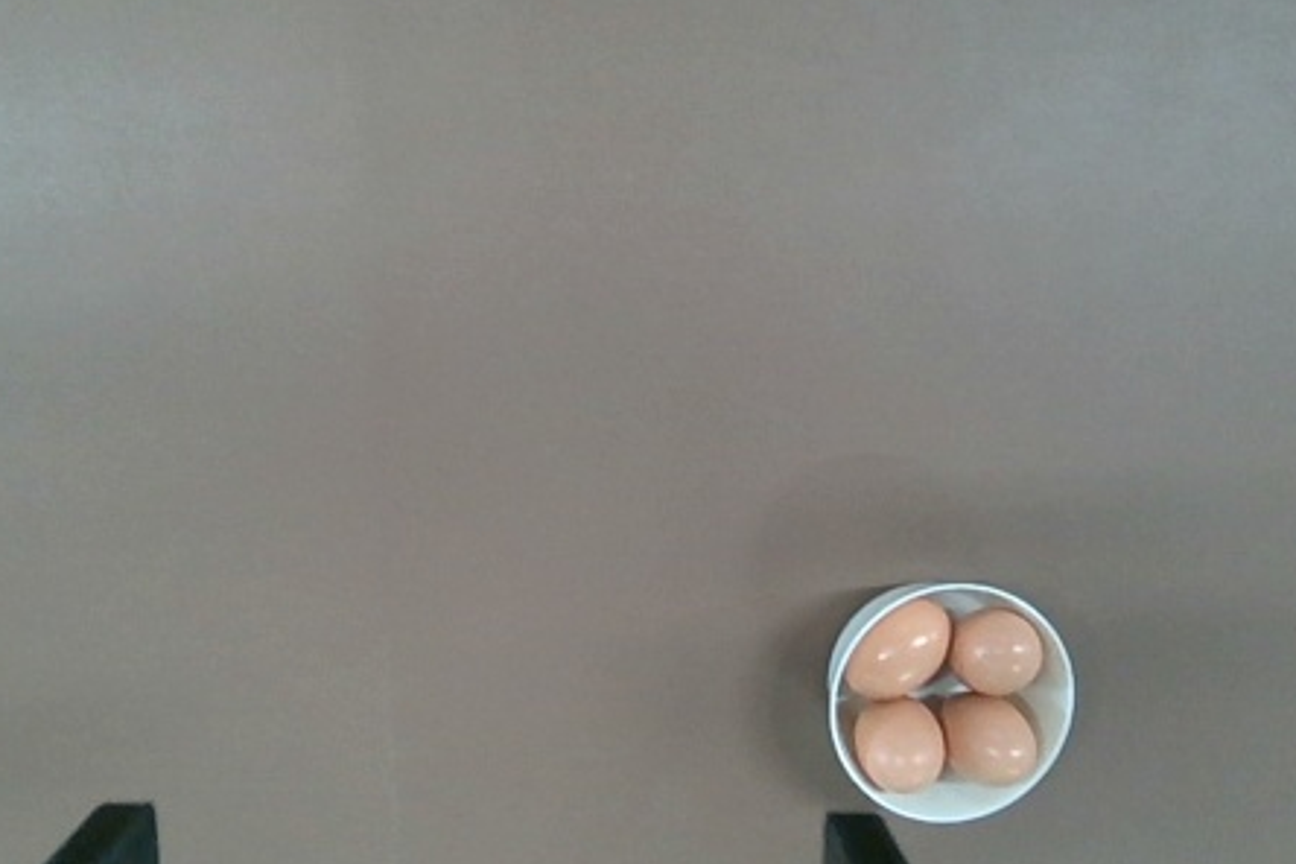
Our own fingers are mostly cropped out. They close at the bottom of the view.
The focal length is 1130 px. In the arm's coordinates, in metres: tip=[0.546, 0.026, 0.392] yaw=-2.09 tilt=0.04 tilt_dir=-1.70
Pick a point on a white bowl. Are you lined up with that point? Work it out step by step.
White bowl: at (950, 801)
Spot straight below the gripper: (515, 467)
Error right in the image ≈ 0.208 m
Error up in the image ≈ -0.160 m
Image right, in the arm's axes = (cos(yaw), sin(yaw)) = (cos(-2.09), sin(-2.09)) = (-0.496, -0.868)
Image up, in the arm's axes = (-sin(yaw), cos(yaw)) = (0.868, -0.496)
Move = error right * image right + error up * image up = 0.208 * (-0.496, -0.868) + (-0.160) * (0.868, -0.496) = (-0.242, -0.101) m
New position = tip + move = (0.546, 0.026) + (-0.242, -0.101) = (0.304, -0.075) m
Distance to move = sqrt((-0.242)^2 + (-0.101)^2) = 0.262 m
Lined up (within 0.02 m)? 0.262 >= 0.02, so no
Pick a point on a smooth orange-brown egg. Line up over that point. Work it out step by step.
Smooth orange-brown egg: at (897, 655)
Spot straight below the gripper: (515, 467)
Error right in the image ≈ 0.180 m
Error up in the image ≈ -0.088 m
Image right, in the arm's axes = (cos(yaw), sin(yaw)) = (cos(-2.09), sin(-2.09)) = (-0.496, -0.868)
Image up, in the arm's axes = (-sin(yaw), cos(yaw)) = (0.868, -0.496)
Move = error right * image right + error up * image up = 0.180 * (-0.496, -0.868) + (-0.088) * (0.868, -0.496) = (-0.166, -0.113) m
New position = tip + move = (0.546, 0.026) + (-0.166, -0.113) = (0.380, -0.087) m
Distance to move = sqrt((-0.166)^2 + (-0.113)^2) = 0.201 m
Lined up before moving (within 0.02 m)? 0.201 >= 0.02, so no
